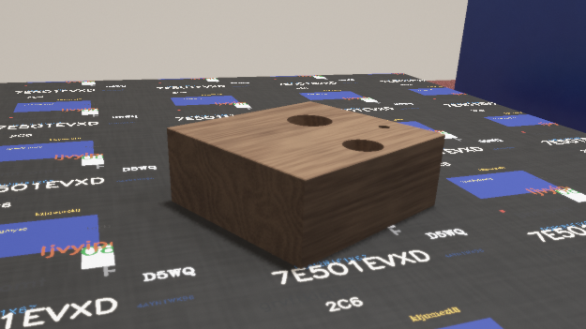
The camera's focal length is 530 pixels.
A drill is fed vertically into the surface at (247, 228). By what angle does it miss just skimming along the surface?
Roughly 0°
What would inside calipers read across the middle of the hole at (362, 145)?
Roughly 1.1 inches
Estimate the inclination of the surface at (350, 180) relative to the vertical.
Roughly 0°
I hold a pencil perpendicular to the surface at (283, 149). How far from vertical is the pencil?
Roughly 0°
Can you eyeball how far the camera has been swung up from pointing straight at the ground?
Roughly 71°
